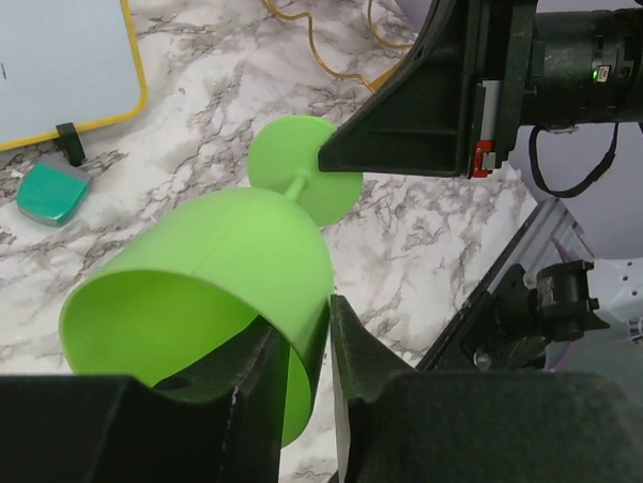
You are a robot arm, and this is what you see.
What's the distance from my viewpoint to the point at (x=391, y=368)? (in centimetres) It's roughly 8.2cm from the lens.
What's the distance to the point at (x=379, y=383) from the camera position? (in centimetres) Roughly 7.3cm.
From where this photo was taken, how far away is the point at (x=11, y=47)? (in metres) It's roughly 0.316m from the lens.
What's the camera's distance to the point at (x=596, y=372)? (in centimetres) Maybe 66.9cm.
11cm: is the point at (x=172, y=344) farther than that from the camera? yep
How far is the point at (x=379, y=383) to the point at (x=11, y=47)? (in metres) roughly 0.381m
